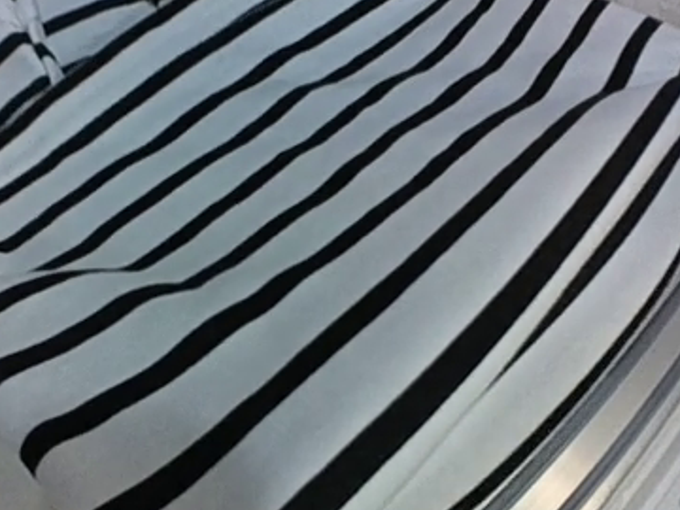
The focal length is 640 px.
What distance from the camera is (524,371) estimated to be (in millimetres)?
119

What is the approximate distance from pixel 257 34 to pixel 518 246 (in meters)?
0.113

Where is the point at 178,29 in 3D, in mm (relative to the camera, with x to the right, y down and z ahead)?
(-49, -71, 189)

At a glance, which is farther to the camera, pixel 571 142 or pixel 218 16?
pixel 218 16

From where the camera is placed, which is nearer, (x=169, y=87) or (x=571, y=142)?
(x=571, y=142)

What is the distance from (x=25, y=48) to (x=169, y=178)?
0.236ft

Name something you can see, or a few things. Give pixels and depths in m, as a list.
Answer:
- metal rail [603,486]: 0.267 m

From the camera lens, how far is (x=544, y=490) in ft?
0.822

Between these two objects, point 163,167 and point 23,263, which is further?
point 163,167

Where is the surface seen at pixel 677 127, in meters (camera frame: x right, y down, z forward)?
(0.091, -0.035, 0.156)

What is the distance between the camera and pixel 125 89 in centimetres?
17.9

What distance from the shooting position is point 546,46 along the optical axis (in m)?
0.181

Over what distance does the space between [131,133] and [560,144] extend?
115 mm

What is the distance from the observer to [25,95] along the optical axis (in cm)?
17.6

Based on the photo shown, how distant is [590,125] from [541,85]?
27 mm

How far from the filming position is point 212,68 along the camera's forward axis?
0.612 ft

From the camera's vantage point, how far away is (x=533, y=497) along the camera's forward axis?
247 millimetres

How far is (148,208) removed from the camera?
15.9 centimetres
